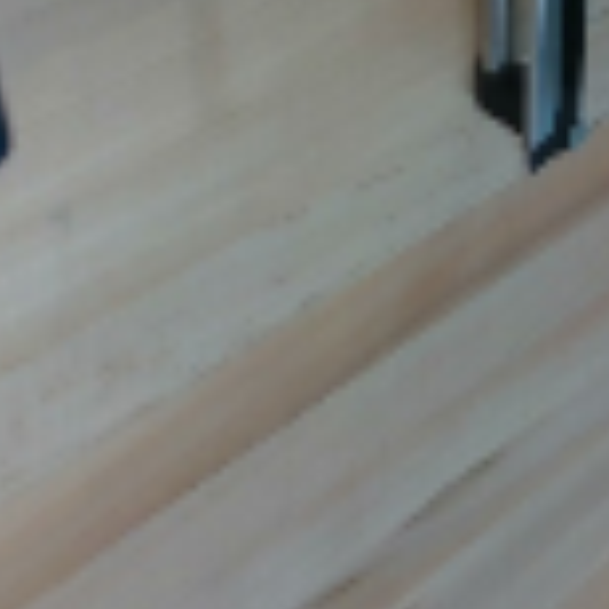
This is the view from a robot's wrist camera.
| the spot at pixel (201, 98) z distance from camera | 348 millimeters |
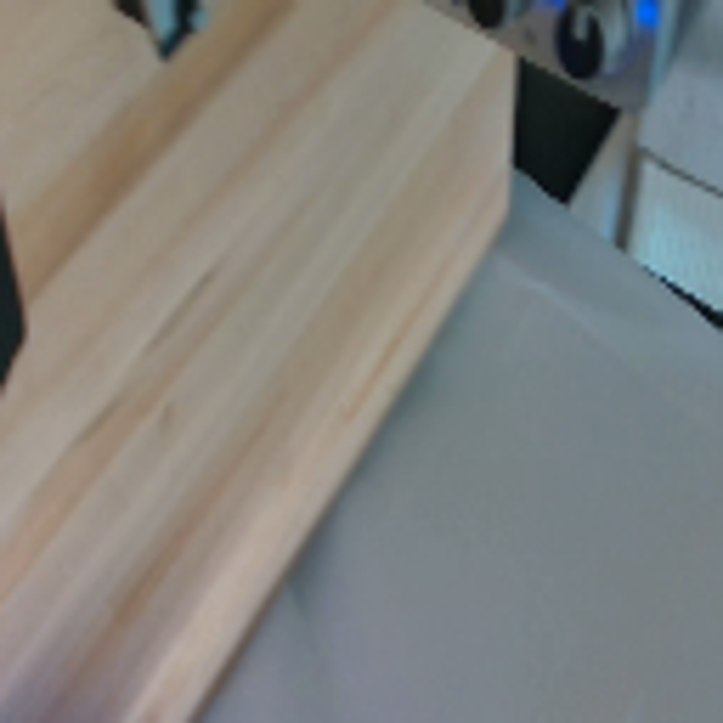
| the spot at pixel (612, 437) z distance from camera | 705 millimeters |
